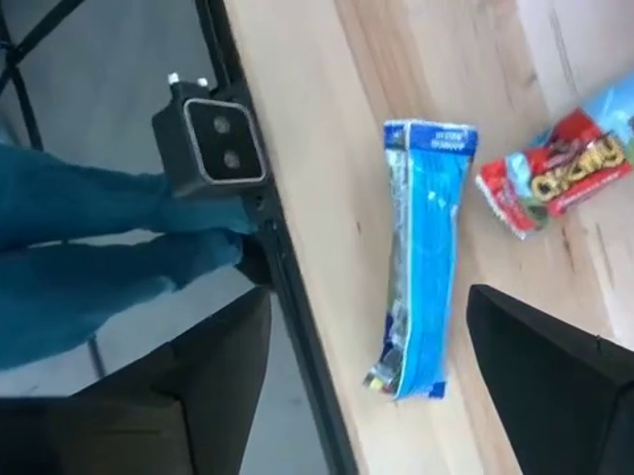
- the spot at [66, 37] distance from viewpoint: 169 centimetres.
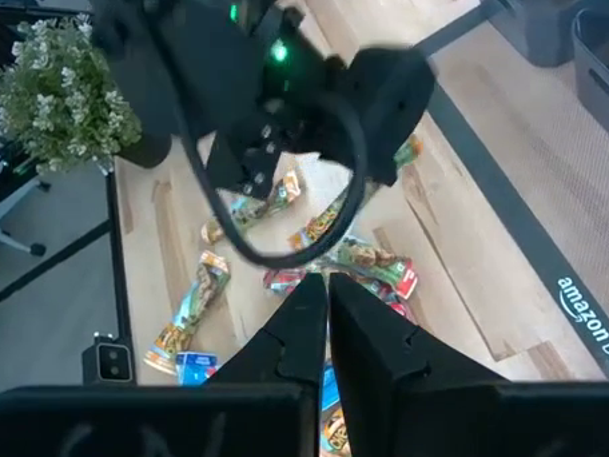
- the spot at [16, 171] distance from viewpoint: 77 centimetres.
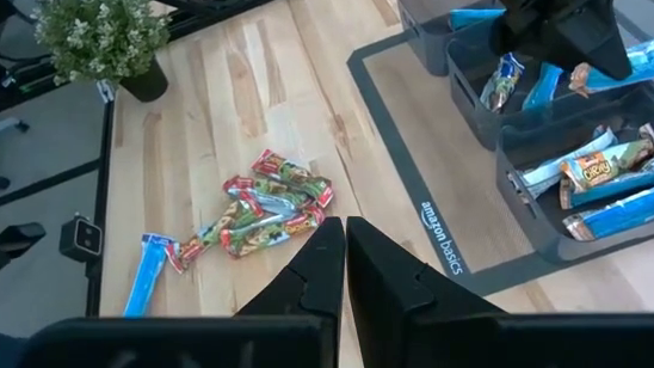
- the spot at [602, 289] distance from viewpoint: 39 centimetres.
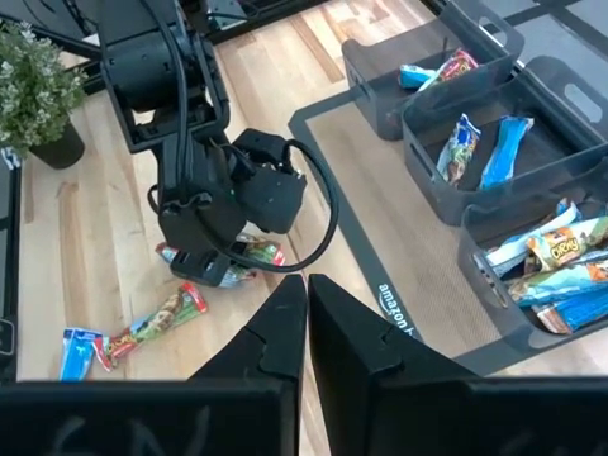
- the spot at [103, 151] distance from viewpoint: 63 centimetres.
